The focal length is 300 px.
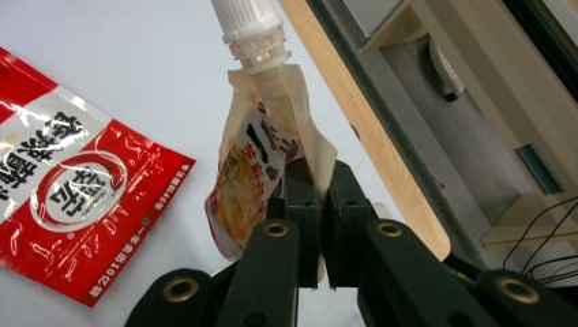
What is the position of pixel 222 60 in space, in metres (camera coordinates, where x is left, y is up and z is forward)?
(0.090, 0.141, 0.406)

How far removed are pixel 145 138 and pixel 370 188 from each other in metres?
0.303

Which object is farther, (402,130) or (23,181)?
(402,130)

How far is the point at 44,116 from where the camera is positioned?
0.277m

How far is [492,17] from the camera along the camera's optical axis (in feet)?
3.626

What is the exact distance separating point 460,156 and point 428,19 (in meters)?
0.738

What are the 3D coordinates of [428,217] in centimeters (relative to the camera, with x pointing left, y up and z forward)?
(-23.3, -9.0, 48.9)

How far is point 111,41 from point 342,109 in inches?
13.37

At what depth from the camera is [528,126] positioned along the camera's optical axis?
113.0 cm

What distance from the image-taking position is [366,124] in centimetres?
50.8

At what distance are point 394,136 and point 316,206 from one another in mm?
1458

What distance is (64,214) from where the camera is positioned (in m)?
0.258

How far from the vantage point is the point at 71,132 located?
28.9 centimetres

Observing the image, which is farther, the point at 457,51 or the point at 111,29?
the point at 457,51

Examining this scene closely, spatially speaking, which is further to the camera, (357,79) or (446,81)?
(446,81)

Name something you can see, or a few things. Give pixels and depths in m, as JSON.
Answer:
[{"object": "cap", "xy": [240, 21], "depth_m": 0.083}]

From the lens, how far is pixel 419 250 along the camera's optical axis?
0.062 metres

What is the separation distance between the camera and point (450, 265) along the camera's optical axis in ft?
4.016
